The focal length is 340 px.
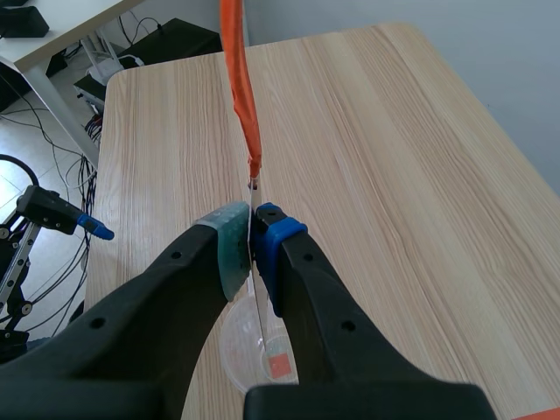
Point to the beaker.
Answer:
[241, 355]

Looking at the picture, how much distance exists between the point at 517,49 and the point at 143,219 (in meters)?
0.736

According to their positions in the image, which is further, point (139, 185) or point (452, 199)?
point (139, 185)

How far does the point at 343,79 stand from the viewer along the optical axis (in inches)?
23.53

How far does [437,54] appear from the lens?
628 millimetres

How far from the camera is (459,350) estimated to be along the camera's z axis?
0.351m

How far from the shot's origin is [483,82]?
2.366ft

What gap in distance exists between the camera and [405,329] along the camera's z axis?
0.365m

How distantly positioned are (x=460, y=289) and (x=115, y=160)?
1.650ft

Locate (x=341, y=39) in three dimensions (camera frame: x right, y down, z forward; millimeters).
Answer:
(109, -329, 664)

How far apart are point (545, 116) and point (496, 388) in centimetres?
58.0

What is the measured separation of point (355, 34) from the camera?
671mm

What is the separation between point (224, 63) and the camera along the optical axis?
2.072 feet

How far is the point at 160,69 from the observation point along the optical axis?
630mm

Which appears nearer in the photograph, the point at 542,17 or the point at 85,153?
the point at 542,17

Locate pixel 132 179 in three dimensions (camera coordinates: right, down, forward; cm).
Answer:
(-22.2, -4.1, 49.6)

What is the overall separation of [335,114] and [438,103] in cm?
17.0

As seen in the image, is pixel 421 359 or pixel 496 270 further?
pixel 496 270
